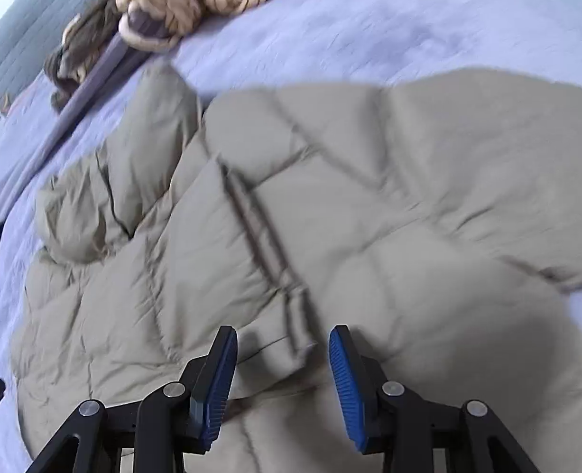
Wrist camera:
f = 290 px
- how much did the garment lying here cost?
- can't tell from the photo
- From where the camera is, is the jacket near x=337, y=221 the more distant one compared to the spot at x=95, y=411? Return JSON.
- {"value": true}
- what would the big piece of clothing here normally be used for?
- it's normally worn over other clothes to keep someone warm.
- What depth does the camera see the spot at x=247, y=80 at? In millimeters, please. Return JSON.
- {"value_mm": 274}
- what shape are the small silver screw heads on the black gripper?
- round
